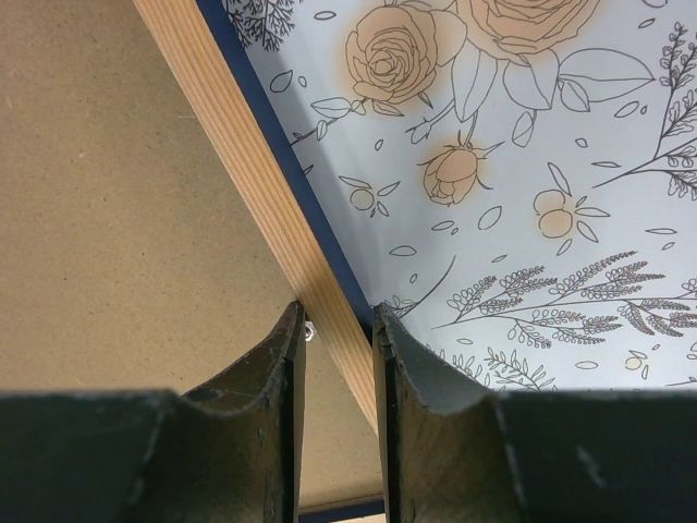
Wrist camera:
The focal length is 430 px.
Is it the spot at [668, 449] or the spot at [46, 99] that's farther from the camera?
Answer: Of the two, the spot at [668, 449] and the spot at [46, 99], the farther is the spot at [46, 99].
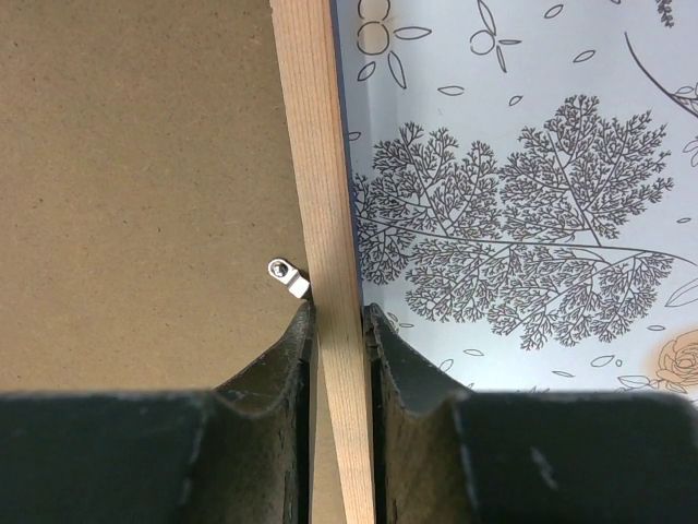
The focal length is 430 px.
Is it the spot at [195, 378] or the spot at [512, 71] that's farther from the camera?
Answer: Of the two, the spot at [195, 378] and the spot at [512, 71], the farther is the spot at [195, 378].
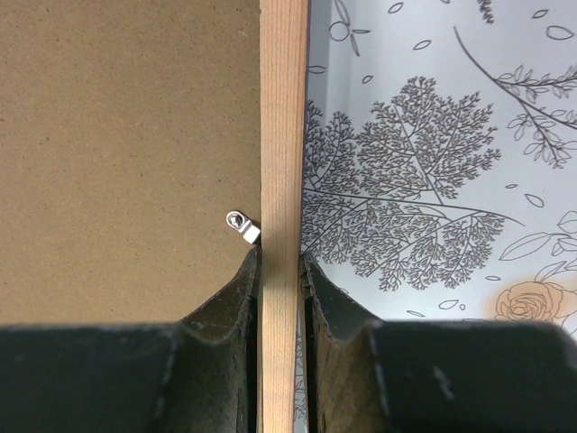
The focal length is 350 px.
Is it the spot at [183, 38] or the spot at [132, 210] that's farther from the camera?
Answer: Of the two, the spot at [183, 38] and the spot at [132, 210], the farther is the spot at [132, 210].
